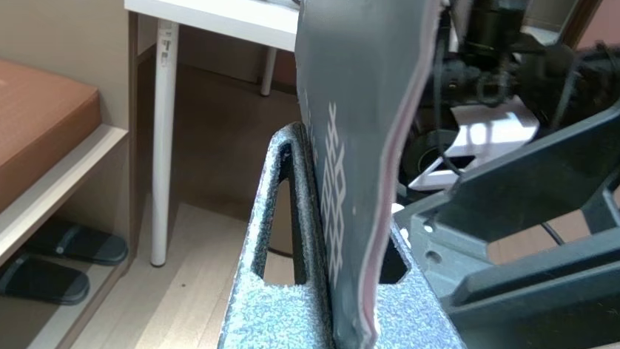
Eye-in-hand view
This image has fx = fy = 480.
Comparing the spot at pixel [556, 261] with the spot at pixel [200, 15], the object at greater depth is the spot at pixel [200, 15].
Weighing the spot at pixel [207, 121] against the spot at pixel [95, 224] for camera distance, the nearer is the spot at pixel [95, 224].
Measured from the camera, the spot at pixel [111, 172] is 105.1 centimetres away.
